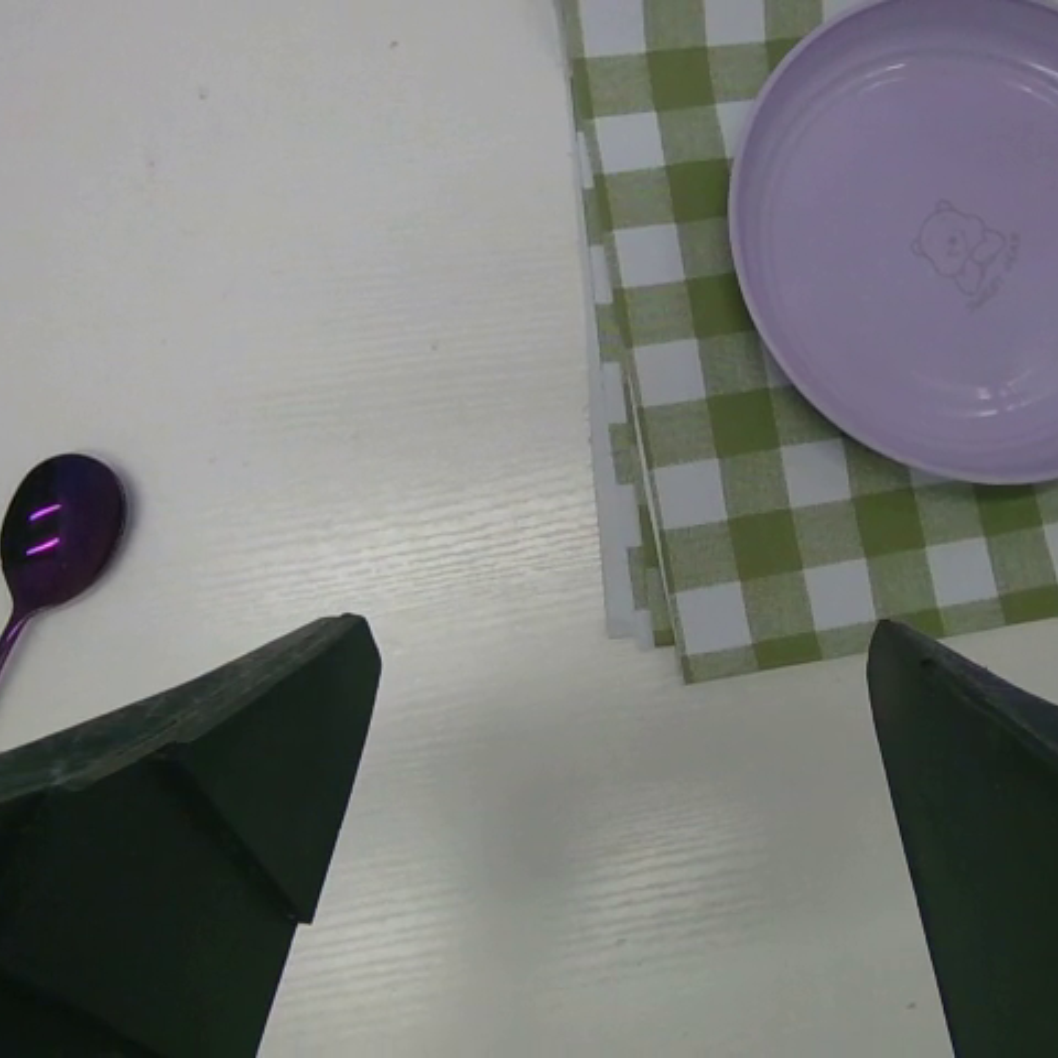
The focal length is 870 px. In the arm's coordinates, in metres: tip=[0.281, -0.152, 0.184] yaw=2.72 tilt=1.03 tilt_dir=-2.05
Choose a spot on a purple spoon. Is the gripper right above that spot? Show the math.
Purple spoon: pixel (58, 525)
Going straight down, the gripper lands at: (590, 645)
Offset right in the picture: about -0.180 m
Offset up in the picture: about 0.038 m
Picture right, in the arm's axes = (cos(yaw), sin(yaw)) = (cos(2.72), sin(2.72)) = (-0.912, 0.409)
Picture up, in the arm's axes = (-sin(yaw), cos(yaw)) = (-0.409, -0.912)
Move = offset right * picture right + offset up * picture up = -0.180 * (-0.912, 0.409) + 0.038 * (-0.409, -0.912) = (0.149, -0.108) m
New position = tip + move = (0.281, -0.152) + (0.149, -0.108) = (0.430, -0.260) m
Length of the move = sqrt(0.149^2 + (-0.108)^2) = 0.184 m
Lined up (within 0.02 m)? 0.184 >= 0.02, so no
